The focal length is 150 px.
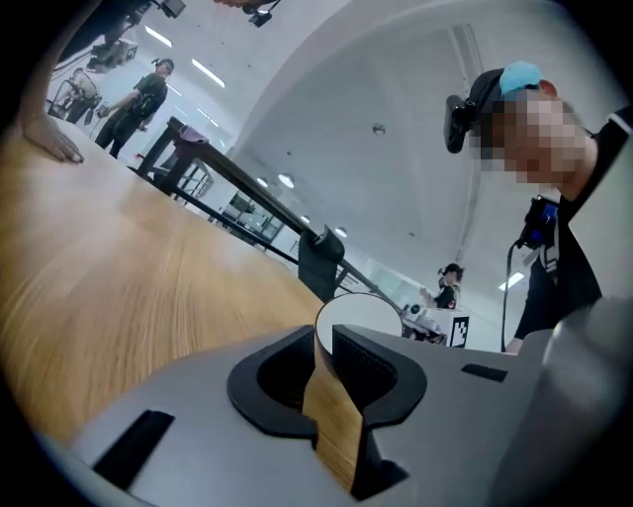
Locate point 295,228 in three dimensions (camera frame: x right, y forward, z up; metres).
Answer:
(-0.156, 0.915, 0.151)

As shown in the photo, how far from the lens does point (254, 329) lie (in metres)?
0.19

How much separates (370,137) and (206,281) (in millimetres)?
3190

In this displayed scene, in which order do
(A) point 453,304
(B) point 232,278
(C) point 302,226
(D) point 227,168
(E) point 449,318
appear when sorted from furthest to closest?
(A) point 453,304 > (C) point 302,226 > (D) point 227,168 > (B) point 232,278 > (E) point 449,318

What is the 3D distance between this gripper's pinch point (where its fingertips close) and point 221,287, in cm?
20.9

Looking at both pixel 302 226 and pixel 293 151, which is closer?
pixel 302 226

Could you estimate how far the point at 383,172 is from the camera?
2.85m

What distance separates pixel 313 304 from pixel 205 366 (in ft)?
1.49

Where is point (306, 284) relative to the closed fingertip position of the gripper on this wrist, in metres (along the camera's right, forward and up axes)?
(-0.082, 0.663, -0.116)

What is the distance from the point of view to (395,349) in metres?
0.06

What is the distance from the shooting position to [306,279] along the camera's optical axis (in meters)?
0.78

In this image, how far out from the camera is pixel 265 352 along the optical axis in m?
0.07

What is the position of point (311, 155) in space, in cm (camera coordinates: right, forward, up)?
(-23.7, 345.1, 247.6)

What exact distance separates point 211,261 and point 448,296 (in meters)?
1.93

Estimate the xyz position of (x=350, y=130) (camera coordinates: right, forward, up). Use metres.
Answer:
(0.569, 2.331, 2.301)

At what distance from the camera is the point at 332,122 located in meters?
2.33

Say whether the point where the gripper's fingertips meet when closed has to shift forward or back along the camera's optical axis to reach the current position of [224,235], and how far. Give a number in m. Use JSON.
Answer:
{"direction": "forward", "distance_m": 0.407}

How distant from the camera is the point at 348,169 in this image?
10.803 ft

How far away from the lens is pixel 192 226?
14.11 inches

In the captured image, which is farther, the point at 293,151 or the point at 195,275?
the point at 293,151

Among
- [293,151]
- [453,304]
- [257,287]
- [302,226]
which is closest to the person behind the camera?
[257,287]

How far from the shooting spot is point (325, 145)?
2.93 metres

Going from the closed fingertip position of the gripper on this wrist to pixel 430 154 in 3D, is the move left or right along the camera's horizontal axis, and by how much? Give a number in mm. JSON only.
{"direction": "right", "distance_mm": 1859}

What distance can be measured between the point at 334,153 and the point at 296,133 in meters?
1.04

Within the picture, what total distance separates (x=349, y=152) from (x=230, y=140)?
353.4 centimetres

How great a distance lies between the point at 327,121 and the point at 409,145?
1.59 m

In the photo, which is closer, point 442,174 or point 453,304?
point 453,304
